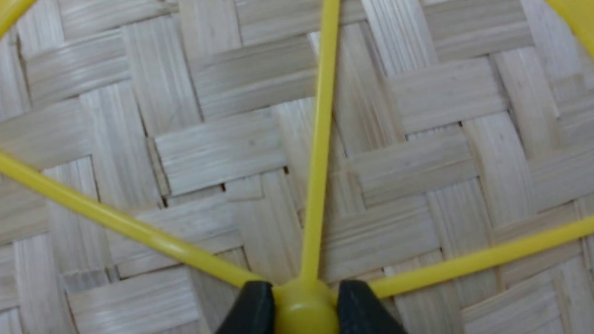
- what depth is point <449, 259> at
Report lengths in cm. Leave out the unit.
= 13.7
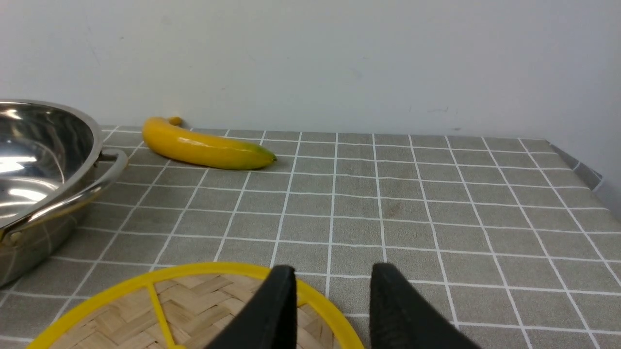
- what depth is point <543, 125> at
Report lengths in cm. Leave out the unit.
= 55.2
